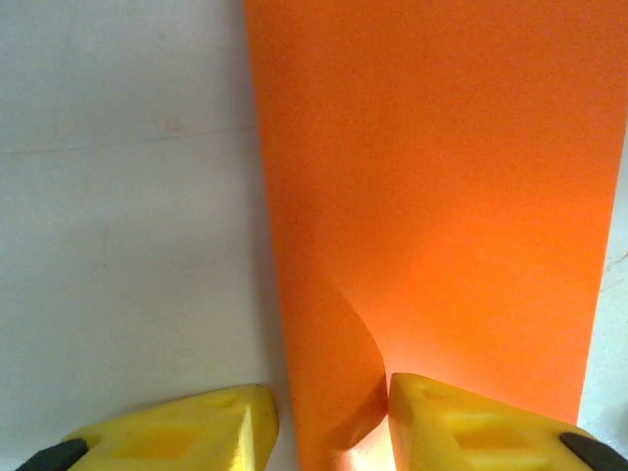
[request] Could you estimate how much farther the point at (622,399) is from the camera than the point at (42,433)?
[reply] 2.3 inches
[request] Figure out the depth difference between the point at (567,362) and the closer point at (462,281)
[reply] 0.9 inches
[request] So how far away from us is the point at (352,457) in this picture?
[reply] 3.9 inches
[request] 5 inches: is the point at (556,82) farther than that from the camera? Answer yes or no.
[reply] No
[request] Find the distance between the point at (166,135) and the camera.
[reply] 2.7 inches
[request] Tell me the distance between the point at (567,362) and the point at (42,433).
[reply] 5.3 inches
